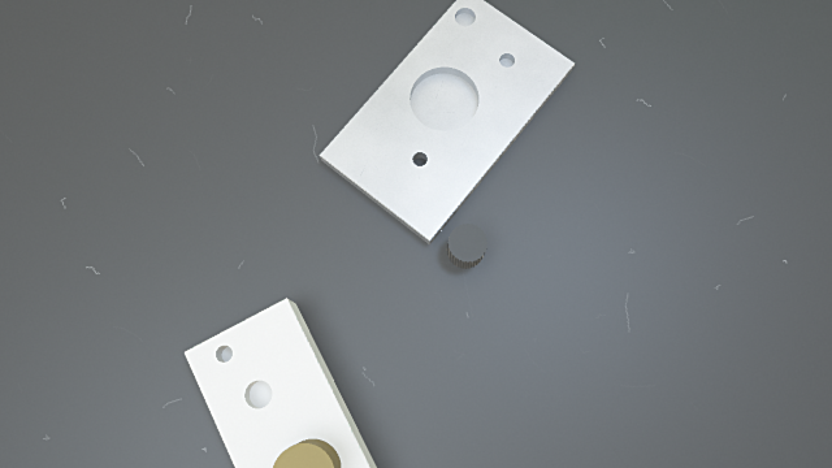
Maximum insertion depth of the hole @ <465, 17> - 0.6 cm
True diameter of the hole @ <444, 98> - 4.1 cm
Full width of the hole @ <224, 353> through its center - 0.9 cm
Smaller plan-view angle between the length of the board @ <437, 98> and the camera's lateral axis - 51 deg
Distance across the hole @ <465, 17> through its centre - 1.3 cm
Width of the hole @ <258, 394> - 1.4 cm
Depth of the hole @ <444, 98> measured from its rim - 0.8 cm
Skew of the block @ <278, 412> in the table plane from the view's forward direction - 25 deg
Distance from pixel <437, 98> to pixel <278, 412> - 20.1 cm
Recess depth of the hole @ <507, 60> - 0.6 cm
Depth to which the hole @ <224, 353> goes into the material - 1.0 cm
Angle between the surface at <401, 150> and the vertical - 90 deg
